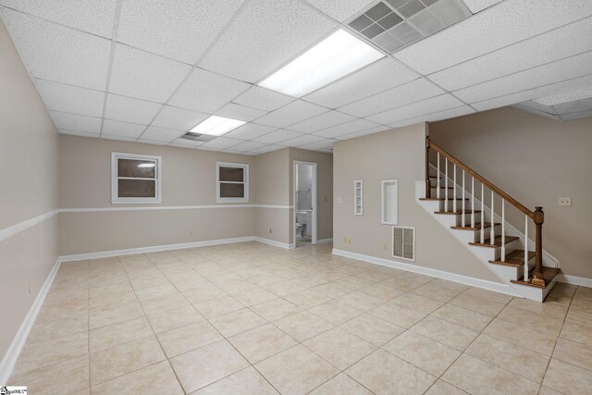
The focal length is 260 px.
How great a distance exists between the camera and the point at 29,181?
2.73m

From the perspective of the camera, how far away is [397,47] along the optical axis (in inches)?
87.4

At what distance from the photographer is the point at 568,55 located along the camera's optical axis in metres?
2.29

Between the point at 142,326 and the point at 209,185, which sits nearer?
the point at 142,326

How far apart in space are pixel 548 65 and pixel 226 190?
6.73m

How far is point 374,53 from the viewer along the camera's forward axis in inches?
91.2

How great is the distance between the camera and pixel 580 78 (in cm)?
270

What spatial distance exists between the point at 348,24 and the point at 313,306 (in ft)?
9.35

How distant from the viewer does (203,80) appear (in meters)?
2.83

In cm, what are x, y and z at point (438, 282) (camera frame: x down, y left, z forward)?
(130, -219, 402)

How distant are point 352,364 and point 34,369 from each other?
2.44 meters

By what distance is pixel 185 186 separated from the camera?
6711 millimetres

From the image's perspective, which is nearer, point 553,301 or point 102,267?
point 553,301

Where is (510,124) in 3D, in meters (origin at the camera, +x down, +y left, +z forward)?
(-1.26, -3.70, 4.54)

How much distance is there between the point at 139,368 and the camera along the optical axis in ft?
6.66

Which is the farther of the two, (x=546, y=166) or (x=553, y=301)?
(x=546, y=166)

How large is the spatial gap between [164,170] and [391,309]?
5.77 metres

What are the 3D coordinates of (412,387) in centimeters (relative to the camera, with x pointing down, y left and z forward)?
(132, -81, 183)

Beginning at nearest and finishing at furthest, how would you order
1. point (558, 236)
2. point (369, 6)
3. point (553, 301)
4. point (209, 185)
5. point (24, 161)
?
point (369, 6), point (24, 161), point (553, 301), point (558, 236), point (209, 185)

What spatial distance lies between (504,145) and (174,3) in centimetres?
531

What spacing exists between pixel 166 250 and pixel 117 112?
358cm

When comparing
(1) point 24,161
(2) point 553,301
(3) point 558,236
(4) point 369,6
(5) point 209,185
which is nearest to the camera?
(4) point 369,6

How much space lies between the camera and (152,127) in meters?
4.72
